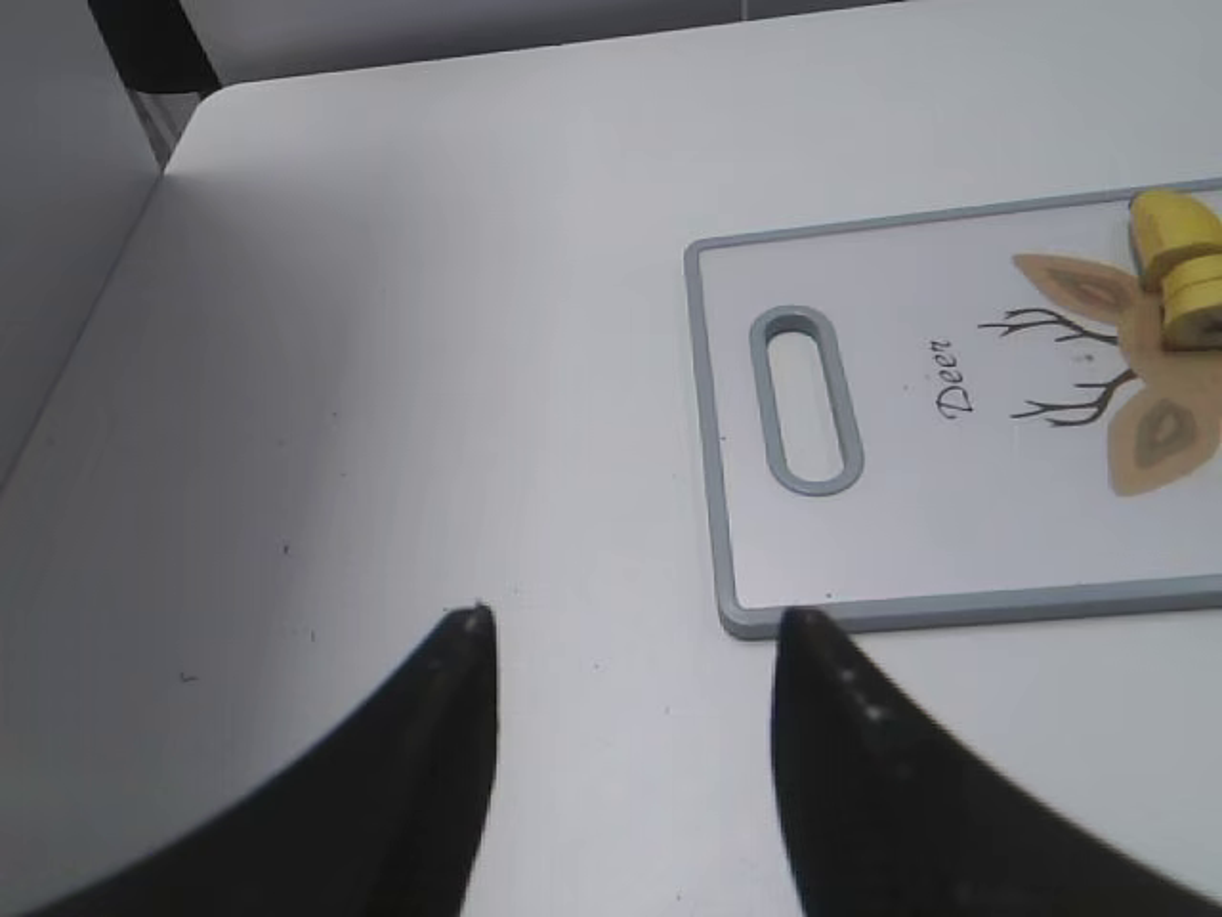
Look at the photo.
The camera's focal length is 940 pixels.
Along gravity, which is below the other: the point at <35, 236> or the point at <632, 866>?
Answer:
The point at <632, 866>.
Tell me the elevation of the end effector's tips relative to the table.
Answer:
21.6 cm.
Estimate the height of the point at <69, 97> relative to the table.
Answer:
7.7 cm.
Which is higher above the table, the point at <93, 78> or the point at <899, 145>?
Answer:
The point at <93, 78>.
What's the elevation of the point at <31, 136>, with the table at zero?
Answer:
8.4 cm.
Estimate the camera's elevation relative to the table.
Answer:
32.9 cm.
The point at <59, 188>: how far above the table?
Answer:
5.5 cm.
